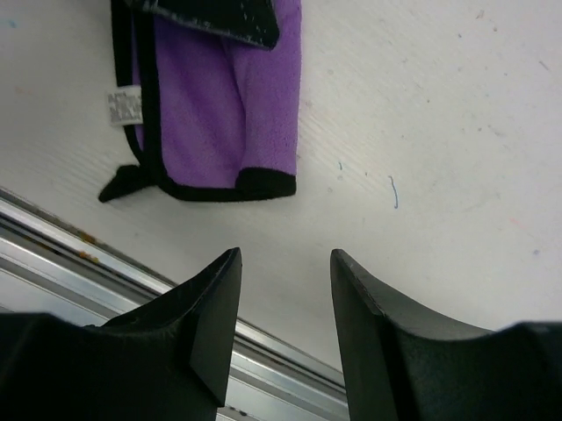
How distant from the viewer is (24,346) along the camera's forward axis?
0.107 ft

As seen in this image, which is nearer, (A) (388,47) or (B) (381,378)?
(B) (381,378)

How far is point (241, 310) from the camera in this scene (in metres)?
0.245

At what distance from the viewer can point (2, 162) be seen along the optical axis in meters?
0.206

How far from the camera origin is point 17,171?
8.18 inches

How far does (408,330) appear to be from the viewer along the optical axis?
63 millimetres

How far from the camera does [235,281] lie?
0.133 meters

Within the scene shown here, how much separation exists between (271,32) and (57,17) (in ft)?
0.411

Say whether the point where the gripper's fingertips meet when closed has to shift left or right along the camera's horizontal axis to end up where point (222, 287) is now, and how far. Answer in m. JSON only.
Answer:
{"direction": "left", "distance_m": 0.019}

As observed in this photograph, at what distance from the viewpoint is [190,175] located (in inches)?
8.16

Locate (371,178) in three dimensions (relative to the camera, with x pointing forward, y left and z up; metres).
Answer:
(0.242, -0.058, 0.026)

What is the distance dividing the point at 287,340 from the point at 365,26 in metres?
0.224

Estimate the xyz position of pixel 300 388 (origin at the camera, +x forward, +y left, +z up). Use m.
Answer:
(0.259, -0.010, -0.130)

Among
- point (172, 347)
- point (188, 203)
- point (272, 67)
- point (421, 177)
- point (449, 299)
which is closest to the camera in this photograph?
point (172, 347)

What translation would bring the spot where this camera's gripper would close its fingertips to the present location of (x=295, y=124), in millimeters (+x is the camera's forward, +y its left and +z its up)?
(55, -6, 72)

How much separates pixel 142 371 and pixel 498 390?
4.9 cm

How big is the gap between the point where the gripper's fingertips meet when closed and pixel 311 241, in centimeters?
9.6

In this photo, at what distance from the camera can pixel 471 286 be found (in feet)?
0.885

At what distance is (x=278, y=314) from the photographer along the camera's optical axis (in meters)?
0.250

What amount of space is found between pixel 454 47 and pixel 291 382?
0.266 meters

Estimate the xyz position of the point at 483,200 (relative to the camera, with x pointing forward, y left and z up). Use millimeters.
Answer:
(258, -147, 12)

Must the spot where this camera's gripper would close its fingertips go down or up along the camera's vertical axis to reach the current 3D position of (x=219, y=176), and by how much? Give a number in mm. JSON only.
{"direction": "up", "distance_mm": 42}

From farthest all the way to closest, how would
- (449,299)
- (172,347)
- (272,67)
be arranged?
(449,299) → (272,67) → (172,347)

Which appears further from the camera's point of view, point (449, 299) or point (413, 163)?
point (449, 299)

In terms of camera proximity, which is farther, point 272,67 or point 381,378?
point 272,67

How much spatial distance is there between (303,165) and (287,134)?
0.038m

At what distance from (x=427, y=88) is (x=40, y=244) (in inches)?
10.81
